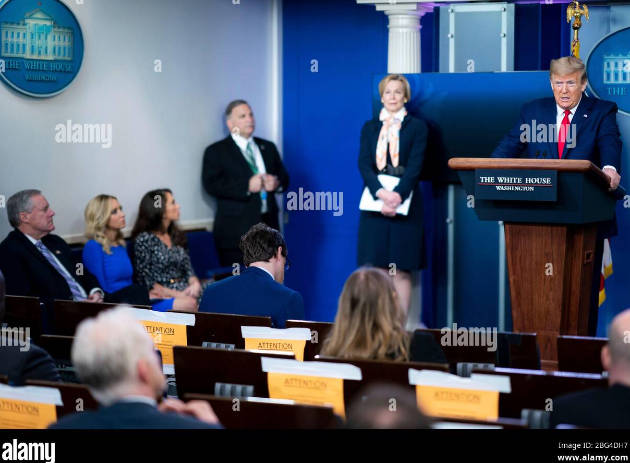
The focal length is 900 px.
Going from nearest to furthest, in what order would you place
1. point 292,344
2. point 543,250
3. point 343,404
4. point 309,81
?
1. point 343,404
2. point 292,344
3. point 543,250
4. point 309,81

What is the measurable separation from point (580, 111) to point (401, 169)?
189cm

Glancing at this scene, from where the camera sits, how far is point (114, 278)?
5.94 metres

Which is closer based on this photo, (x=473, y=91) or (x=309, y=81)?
(x=473, y=91)

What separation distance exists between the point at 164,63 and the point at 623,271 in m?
3.80

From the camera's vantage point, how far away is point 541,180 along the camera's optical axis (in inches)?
165

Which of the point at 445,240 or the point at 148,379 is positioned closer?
the point at 148,379

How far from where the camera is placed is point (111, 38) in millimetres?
6535

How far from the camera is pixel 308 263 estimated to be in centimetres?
838

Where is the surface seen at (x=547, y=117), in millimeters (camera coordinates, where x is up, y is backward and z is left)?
(646, -5074, -1315)

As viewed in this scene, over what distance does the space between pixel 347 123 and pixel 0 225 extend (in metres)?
3.53

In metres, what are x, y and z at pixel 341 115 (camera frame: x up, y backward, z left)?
(1.06, -8.20, -0.24)

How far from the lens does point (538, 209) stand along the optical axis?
425 centimetres

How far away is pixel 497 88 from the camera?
21.0 feet

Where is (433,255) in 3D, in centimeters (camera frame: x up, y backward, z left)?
(-19, -734, -97)

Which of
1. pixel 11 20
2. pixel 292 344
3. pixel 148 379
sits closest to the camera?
pixel 148 379

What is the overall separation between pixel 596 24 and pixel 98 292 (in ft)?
12.6

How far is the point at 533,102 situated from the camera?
517 centimetres

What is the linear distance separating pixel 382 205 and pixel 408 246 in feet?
1.23

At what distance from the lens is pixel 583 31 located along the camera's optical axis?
20.6ft

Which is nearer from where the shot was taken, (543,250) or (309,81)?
(543,250)

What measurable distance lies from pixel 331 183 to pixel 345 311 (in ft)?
17.6

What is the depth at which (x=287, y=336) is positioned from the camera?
342cm
